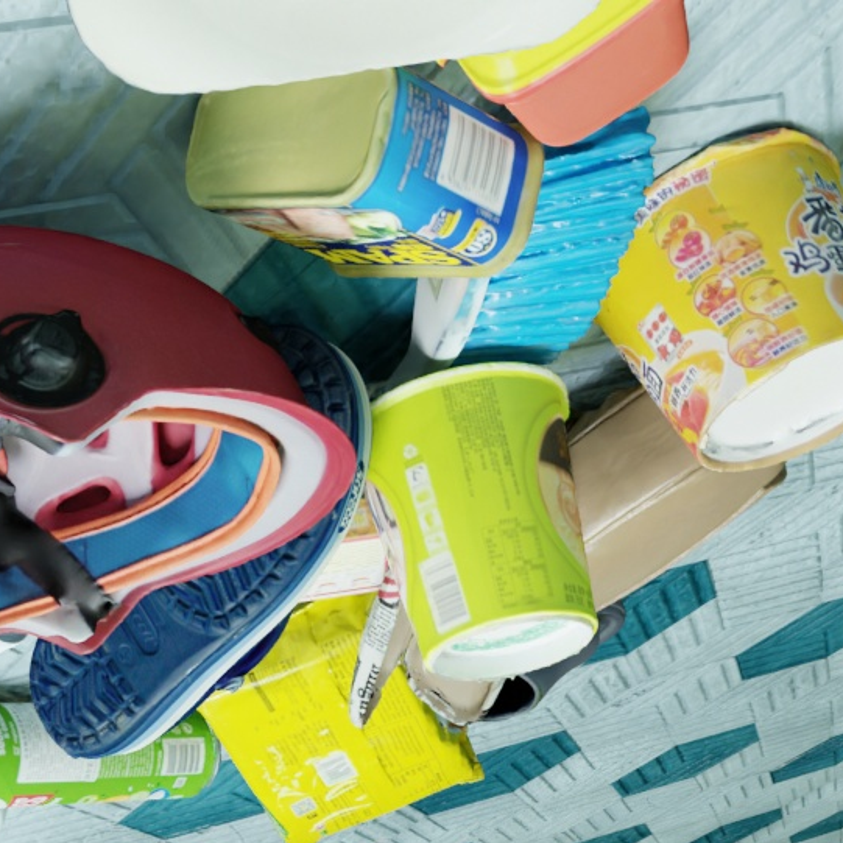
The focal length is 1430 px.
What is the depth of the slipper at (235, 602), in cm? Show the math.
Opposite edges: (342, 350), (74, 758)
Actual size across the line of sight ~ 23.9 cm
Apparent size = sqrt((342 - 74)**2 + (758 - 350)**2) = 488 px
Distance = focal length * actual size / apparent size = 1430 * 23.9 / 488 = 70.0 cm
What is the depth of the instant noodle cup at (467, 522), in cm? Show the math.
Opposite edges: (481, 365), (481, 682)
Actual size across the line of sight ~ 14.9 cm
Apparent size = 682 - 365 = 317 px
Distance = focal length * actual size / apparent size = 1430 * 14.9 / 317 = 67.2 cm
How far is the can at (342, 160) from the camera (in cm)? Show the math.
Opposite edges: (184, 173), (543, 173)
Actual size across the line of sight ~ 12.9 cm
Apparent size = 543 - 184 = 359 px
Distance = focal length * actual size / apparent size = 1430 * 12.9 / 359 = 51.4 cm
